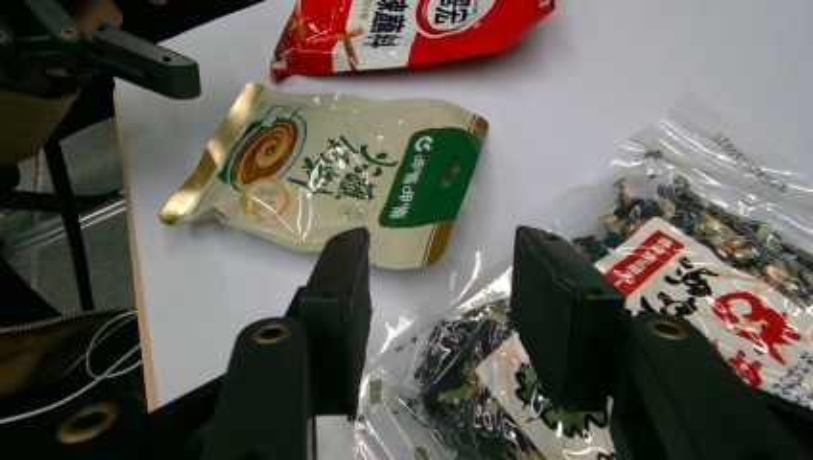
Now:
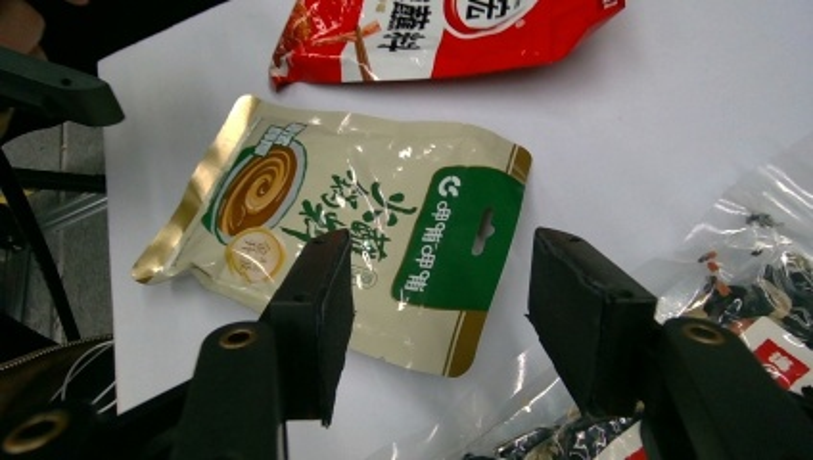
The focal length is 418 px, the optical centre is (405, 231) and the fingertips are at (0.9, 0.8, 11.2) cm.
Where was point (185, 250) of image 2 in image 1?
[205, 198]
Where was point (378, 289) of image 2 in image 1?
[369, 220]
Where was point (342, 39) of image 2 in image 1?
[332, 39]
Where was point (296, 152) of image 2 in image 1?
[297, 123]
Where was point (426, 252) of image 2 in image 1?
[406, 190]
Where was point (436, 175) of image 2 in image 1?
[412, 136]
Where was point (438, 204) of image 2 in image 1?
[414, 157]
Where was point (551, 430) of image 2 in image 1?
[504, 298]
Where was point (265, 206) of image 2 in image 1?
[273, 162]
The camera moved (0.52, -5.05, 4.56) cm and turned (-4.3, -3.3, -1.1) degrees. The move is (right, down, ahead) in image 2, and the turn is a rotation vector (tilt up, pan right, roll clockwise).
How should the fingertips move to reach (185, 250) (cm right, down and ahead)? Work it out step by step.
In image 1: (205, 198)
Lens distortion: small
With the camera's turn undone = (205, 198) rotated by (4.3, 3.3, 1.1) degrees = (233, 164)
Disparity in y = 164 - 250 = -86 px
Pixels from centre = 164 - 231 = -67 px
Depth = (focal length × move down - pixels from centre × move ahead) / disparity = (418 × (-5.05) - (-67) × 4.56) / (-86) = (-2110.9 - (-305.52)) / (-86) = -1805.38 / (-86) = 21.0 cm
Right of the camera = (x - centre x) × depth / focal length = (185 - 405) × 21.0 / 418 = -11.1 cm
Down from the camera = (y - centre y) × depth / focal length = (250 - 231) × 21.0 / 418 = 1.0 cm
Offset = (right, down, depth) - fingertips = (-11.1, 1.0, 21.0) - (0.9, 0.8, 11.2) = (-12.0, 0.2, 9.8) cm
If I closed now, would that point be between the fingertips? no
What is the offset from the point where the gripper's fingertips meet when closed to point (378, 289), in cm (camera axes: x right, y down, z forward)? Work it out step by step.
In image 1: (369, 220)
Lens distortion: small
With the camera's turn undone = (369, 220) rotated by (4.3, 3.3, 1.1) degrees = (394, 188)
Disparity in y = 188 - 289 = -101 px
Pixels from centre = 188 - 231 = -43 px
Depth = (focal length × move down - pixels from centre × move ahead) / disparity = (418 × (-5.05) - (-43) × 4.56) / (-101) = (-2110.9 - (-196.08)) / (-101) = -1914.82 / (-101) = 19.0 cm
Right of the camera = (x - centre x) × depth / focal length = (378 - 405) × 19.0 / 418 = -1.2 cm
Down from the camera = (y - centre y) × depth / focal length = (289 - 231) × 19.0 / 418 = 2.6 cm
Offset = (right, down, depth) - fingertips = (-1.2, 2.6, 19.0) - (0.9, 0.8, 11.2) = (-2.1, 1.8, 7.8) cm
If I closed now, would that point be between the fingertips? no
